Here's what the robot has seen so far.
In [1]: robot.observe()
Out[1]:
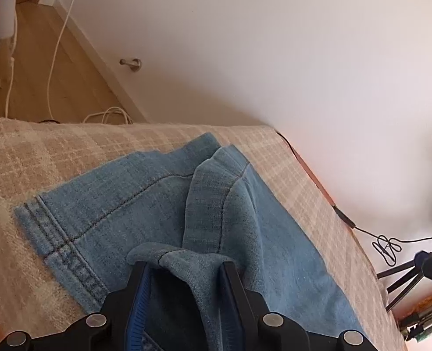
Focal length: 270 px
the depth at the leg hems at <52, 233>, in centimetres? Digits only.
10.8
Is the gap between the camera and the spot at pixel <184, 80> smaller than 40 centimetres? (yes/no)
No
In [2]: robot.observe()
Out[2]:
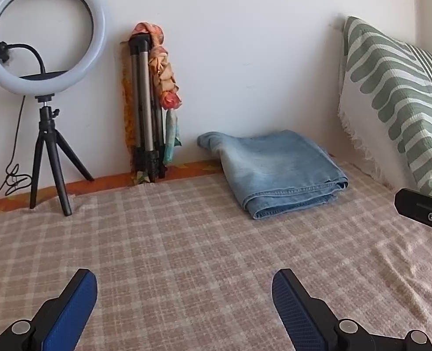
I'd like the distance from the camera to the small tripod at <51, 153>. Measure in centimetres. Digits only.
41.6
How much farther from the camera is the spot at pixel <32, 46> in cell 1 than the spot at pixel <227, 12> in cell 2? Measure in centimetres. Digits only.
20.1
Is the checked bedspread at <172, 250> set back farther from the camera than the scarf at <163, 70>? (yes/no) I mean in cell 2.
No
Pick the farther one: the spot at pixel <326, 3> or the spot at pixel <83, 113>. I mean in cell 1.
spot at pixel <83, 113>
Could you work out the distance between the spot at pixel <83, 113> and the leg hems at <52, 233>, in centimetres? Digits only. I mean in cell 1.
73.1
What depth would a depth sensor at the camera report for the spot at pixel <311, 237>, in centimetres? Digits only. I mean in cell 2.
39.7
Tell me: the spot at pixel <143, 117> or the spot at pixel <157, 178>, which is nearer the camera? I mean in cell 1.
spot at pixel <157, 178>
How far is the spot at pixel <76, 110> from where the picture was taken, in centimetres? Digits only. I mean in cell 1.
71.4
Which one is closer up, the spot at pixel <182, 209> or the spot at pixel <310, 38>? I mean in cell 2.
spot at pixel <182, 209>
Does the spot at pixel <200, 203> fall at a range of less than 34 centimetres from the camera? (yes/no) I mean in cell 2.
No
